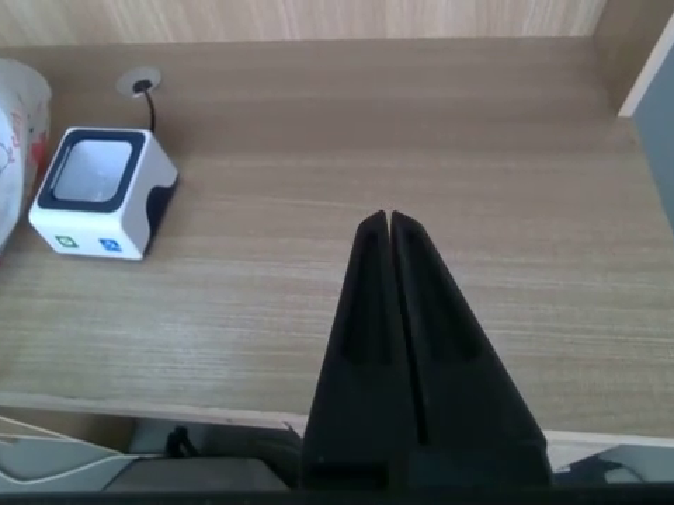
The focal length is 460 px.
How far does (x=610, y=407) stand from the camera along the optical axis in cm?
34.4

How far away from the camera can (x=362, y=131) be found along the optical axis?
515 mm

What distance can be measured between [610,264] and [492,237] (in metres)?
0.104

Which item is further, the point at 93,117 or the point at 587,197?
the point at 93,117

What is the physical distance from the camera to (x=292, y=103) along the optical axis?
55.1cm

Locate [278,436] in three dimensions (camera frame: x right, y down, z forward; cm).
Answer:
(-12.8, 41.3, 103.2)

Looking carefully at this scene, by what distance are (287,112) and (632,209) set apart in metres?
0.380

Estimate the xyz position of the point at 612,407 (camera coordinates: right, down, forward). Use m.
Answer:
(0.211, 0.119, 0.343)

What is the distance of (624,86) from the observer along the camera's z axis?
18.62 inches

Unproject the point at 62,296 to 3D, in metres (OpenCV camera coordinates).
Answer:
(-0.256, 0.041, 0.436)

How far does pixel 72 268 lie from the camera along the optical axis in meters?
0.452

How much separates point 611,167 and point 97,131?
51.2 cm

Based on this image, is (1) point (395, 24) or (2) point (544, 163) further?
(1) point (395, 24)

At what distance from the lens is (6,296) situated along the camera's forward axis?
442 mm

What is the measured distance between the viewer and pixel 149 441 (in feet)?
3.454

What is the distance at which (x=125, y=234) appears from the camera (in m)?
0.414

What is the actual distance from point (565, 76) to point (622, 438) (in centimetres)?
40.3

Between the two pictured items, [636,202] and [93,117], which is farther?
[93,117]

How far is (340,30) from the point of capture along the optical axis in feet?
1.951

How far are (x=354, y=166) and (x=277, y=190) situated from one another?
0.085 m

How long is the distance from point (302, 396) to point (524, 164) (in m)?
0.318

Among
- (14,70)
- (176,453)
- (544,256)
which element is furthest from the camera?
(176,453)

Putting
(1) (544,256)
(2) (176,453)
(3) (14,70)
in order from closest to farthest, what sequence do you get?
(1) (544,256)
(3) (14,70)
(2) (176,453)
